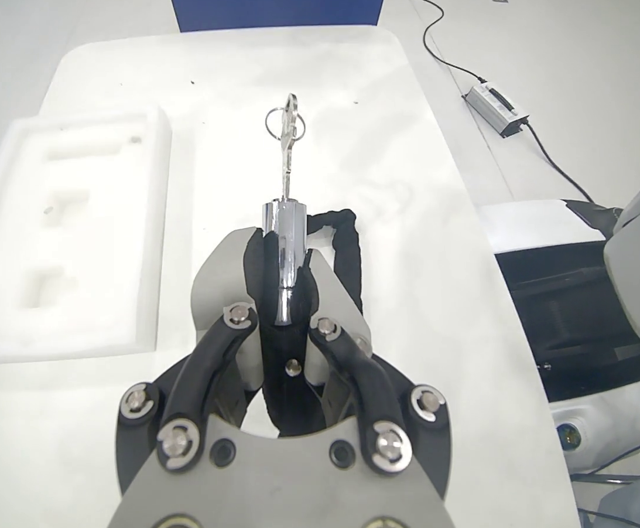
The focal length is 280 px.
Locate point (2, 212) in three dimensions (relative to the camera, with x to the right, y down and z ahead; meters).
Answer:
(-0.352, -0.057, 0.251)

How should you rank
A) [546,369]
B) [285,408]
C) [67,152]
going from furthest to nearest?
[546,369]
[67,152]
[285,408]

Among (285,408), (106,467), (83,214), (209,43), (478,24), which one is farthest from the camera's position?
(478,24)

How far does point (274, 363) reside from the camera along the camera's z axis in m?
0.11

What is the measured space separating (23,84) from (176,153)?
165.1cm

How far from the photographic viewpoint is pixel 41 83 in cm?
110.8

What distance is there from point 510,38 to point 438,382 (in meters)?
2.23

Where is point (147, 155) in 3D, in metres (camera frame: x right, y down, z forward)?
(-0.203, -0.129, 0.301)

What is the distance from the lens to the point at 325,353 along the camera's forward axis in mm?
82

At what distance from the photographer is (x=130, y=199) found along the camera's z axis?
0.911 ft

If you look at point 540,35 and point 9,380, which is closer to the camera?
point 9,380

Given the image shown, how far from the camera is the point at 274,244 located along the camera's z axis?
0.11m

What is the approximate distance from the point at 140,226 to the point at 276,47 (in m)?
0.40

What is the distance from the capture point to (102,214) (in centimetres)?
27.0

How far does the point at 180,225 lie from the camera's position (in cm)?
31.2

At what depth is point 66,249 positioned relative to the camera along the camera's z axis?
252 millimetres

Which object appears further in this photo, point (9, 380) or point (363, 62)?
point (363, 62)

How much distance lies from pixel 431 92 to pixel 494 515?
158.2 cm

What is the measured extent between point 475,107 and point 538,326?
1.13m

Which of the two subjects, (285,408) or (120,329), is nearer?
(285,408)

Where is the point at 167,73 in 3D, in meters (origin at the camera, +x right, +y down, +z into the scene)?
(-0.243, -0.306, 0.403)

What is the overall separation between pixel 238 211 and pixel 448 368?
28.1 centimetres

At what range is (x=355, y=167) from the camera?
1.224 feet
